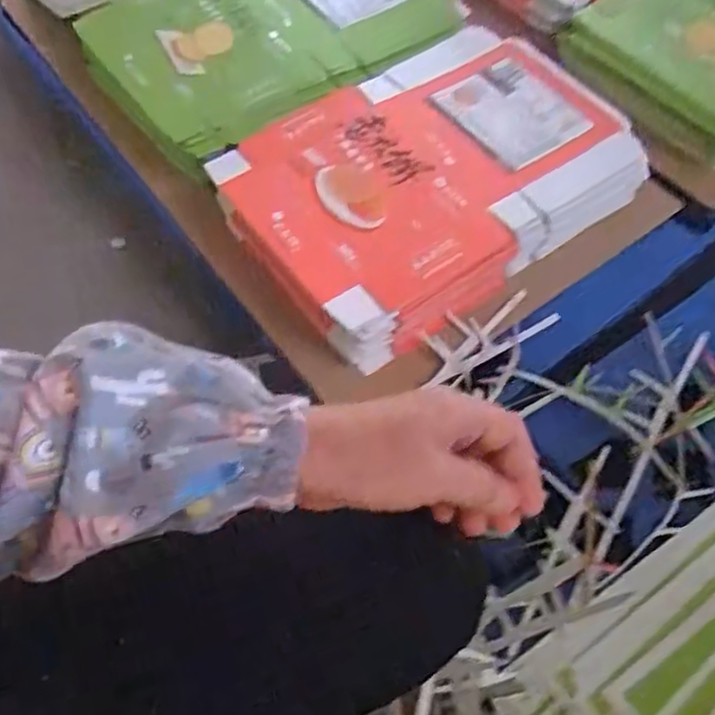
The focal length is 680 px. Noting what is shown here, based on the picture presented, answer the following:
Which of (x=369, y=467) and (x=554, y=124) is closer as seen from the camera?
(x=369, y=467)

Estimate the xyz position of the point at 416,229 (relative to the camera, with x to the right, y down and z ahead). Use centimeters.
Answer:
(6.4, -13.9, 73.7)

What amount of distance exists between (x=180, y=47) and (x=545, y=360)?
63.4cm

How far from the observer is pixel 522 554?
2.237ft

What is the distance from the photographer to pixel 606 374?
2.415 feet

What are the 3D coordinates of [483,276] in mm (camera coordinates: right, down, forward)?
(142, -91, 765)

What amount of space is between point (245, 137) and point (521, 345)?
16.30 inches

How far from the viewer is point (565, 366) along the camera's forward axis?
773 millimetres

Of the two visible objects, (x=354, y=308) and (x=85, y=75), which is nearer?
(x=354, y=308)

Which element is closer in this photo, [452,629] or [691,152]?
[452,629]

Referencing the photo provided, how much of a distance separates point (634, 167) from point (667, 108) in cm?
19.8

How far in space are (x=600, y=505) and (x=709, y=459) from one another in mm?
139

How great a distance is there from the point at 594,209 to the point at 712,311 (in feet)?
0.619

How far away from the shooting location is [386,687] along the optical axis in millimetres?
410

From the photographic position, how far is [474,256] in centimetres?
73.1

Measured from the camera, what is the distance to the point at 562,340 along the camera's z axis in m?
0.779

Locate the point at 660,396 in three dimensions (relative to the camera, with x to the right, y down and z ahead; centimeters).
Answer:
(33.0, 4.3, 74.0)

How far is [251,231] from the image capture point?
0.847 metres

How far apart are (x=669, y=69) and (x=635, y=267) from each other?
12.60 inches

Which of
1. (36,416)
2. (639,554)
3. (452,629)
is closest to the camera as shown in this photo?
(36,416)

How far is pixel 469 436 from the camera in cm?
33.3

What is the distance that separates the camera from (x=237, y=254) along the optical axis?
3.116 ft

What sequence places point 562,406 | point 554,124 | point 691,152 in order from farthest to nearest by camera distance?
point 691,152
point 554,124
point 562,406
